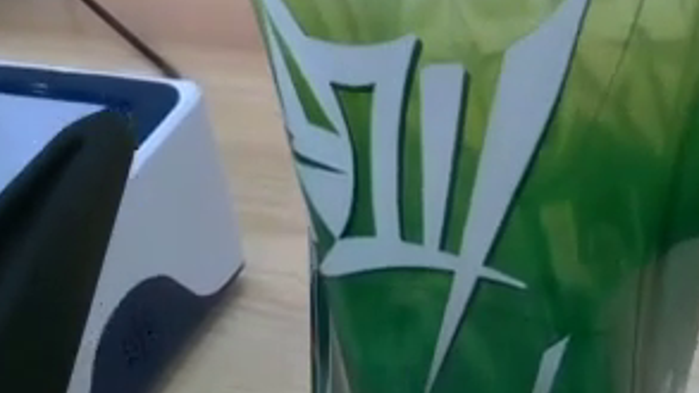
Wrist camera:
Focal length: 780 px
Seen from the camera, the point at (65, 191) lies at a depth of 10.6 cm.
The distance from the point at (385, 384) to the point at (13, 341) is 4.6 cm.
The point at (385, 384) sits 10.5 cm from the camera.
How much farther the point at (196, 8) is than the point at (32, 337) from the camera: 39.9 cm.
When the point at (77, 210) and the point at (22, 22) are compared by distance to the camera, the closer is the point at (77, 210).
From the lens, the point at (13, 341) is about 8.7 cm away.
The point at (65, 191) and the point at (32, 337) are 2.2 cm apart.
The point at (22, 22) and the point at (77, 210) are 43.7 cm apart.
